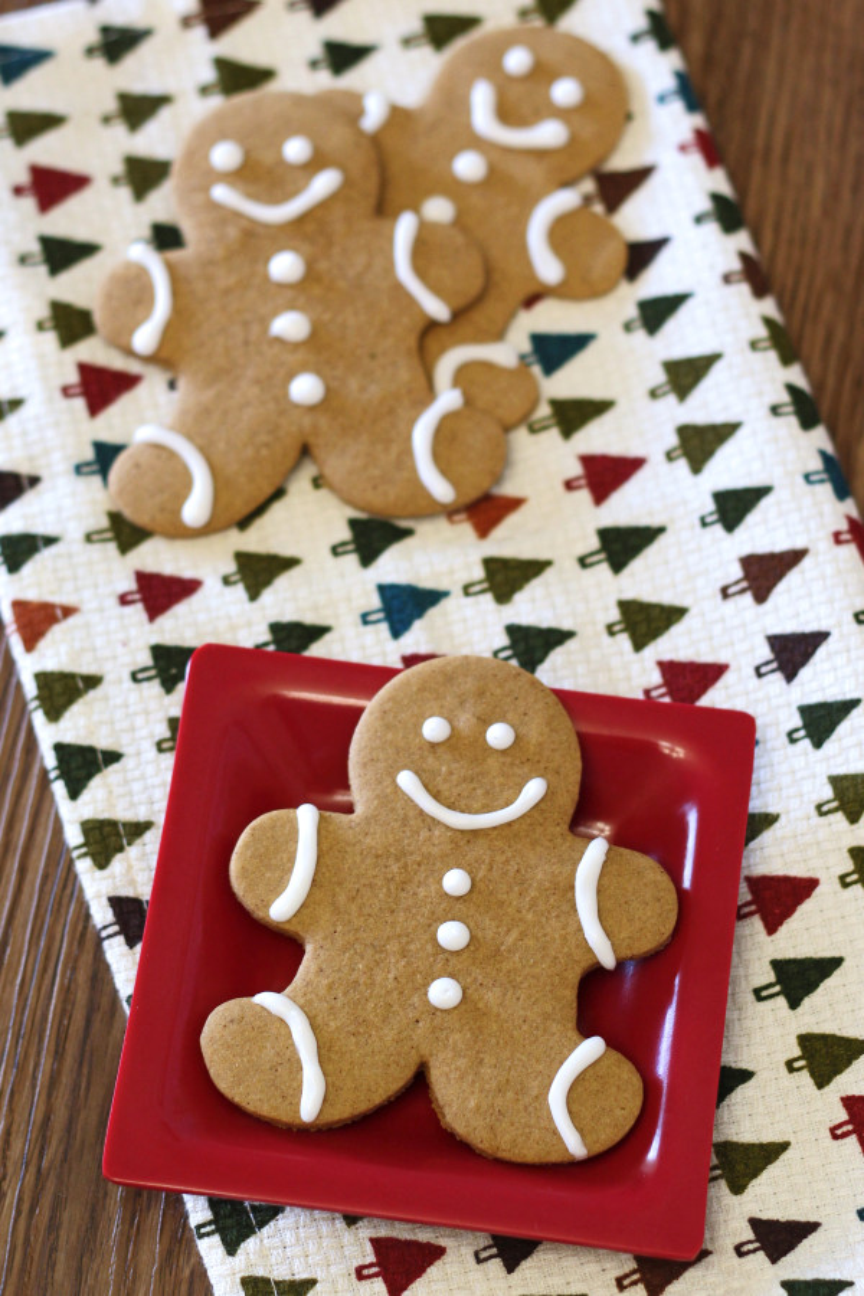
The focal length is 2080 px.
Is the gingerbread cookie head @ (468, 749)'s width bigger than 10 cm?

No

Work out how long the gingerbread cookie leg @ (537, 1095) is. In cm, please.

5.1 cm

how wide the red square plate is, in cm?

14.6 cm

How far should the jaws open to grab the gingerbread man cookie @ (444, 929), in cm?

11.6 cm

